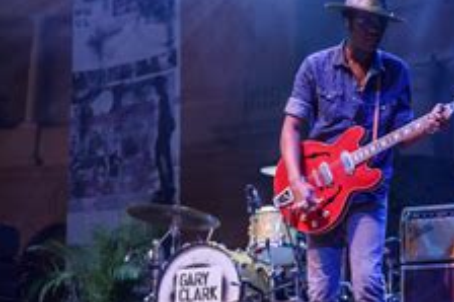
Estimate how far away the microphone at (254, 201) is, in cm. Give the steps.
Opposite edges: (247, 184), (251, 215)
True size across the line of sight ≈ 24.5 cm
Size in the image = √((251 − 247)² + (215 − 184)²) = 31 px
Focal length ≈ 1010 px
Distance from the camera = focal length × true size ÷ size in the image = 1010 × 24.5 ÷ 31 = 798.2 cm
